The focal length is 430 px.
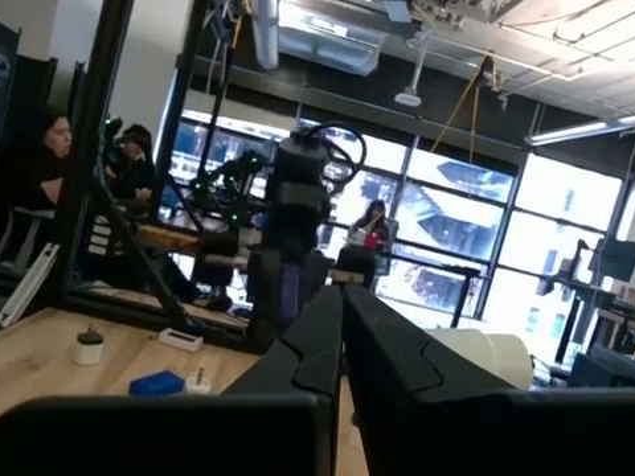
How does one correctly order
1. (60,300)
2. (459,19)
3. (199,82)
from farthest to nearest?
(199,82) → (459,19) → (60,300)

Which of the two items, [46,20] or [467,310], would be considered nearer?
[46,20]

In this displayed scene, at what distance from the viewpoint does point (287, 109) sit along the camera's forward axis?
13.970 ft

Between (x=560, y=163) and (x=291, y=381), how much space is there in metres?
4.951

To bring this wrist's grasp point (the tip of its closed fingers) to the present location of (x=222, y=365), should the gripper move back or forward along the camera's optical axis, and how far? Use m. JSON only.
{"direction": "forward", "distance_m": 0.558}

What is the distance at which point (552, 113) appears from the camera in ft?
14.121

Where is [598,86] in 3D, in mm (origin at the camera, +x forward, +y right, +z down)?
(3770, 2460, -1326)

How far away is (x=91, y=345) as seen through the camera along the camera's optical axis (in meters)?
0.562

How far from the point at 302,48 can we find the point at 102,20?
11.934ft

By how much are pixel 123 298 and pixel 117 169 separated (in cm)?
125.4

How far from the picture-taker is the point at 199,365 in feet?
2.120

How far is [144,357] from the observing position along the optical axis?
622mm

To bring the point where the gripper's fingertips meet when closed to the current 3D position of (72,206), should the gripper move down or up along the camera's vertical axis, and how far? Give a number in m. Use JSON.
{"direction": "up", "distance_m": 0.068}

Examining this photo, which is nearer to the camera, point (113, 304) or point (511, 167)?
point (113, 304)

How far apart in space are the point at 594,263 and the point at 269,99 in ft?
10.682

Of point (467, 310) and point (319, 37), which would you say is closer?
point (319, 37)

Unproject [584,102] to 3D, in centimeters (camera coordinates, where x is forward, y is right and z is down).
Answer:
(405.8, 250.9, -127.7)

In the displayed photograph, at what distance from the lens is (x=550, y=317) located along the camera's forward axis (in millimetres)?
4066

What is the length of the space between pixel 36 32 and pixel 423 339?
4.165m

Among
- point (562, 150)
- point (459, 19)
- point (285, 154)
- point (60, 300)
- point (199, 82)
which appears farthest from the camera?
point (562, 150)

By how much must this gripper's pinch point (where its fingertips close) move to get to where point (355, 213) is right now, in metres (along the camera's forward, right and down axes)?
(4.261, 0.370, -0.266)

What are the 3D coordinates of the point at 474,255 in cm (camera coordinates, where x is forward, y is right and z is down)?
(438.7, 158.3, 17.9)

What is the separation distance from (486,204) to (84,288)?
4198 mm

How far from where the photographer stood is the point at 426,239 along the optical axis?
4380mm

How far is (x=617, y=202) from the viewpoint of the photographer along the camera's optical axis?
168.04 inches

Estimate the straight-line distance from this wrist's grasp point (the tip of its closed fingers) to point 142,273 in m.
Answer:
0.700

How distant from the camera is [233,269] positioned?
453 mm
